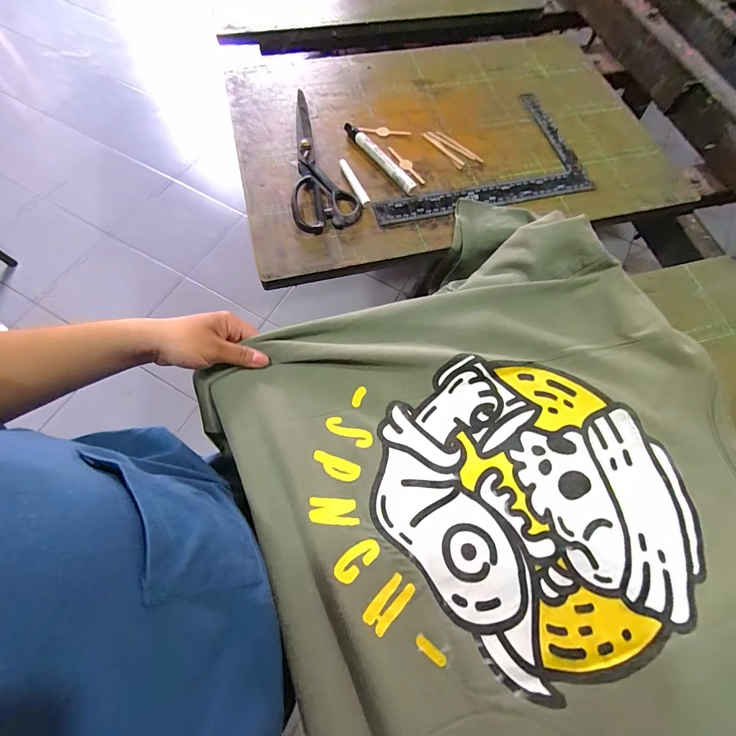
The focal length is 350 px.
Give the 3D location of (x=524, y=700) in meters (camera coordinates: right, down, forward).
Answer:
(0.111, 0.237, 0.252)

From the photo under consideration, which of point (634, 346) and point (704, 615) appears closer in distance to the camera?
point (704, 615)

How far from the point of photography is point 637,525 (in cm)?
31.4

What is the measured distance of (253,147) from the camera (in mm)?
487

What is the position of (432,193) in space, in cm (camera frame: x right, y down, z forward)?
(8.5, -22.9, 46.6)

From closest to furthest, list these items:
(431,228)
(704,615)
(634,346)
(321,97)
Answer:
(704,615), (634,346), (431,228), (321,97)

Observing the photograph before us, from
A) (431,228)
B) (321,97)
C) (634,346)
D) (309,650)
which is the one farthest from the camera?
(321,97)

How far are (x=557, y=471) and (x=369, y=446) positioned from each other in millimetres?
174

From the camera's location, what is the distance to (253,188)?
45.8 cm

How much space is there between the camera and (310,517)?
11.32 inches

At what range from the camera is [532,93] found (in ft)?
1.85

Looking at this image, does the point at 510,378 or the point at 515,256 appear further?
the point at 515,256

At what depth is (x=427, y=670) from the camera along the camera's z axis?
10.03 inches

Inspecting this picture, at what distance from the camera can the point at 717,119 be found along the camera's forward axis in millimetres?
528

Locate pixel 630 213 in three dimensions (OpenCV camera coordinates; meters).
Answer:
(0.350, -0.206, 0.473)

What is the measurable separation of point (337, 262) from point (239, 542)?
0.30 metres

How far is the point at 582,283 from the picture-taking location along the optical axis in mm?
401

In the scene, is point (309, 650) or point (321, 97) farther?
point (321, 97)

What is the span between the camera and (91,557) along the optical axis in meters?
0.16

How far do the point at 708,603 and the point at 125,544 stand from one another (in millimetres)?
426

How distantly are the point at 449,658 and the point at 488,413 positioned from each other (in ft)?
0.65

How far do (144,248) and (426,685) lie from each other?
2.35 m

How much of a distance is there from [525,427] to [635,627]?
0.17 metres
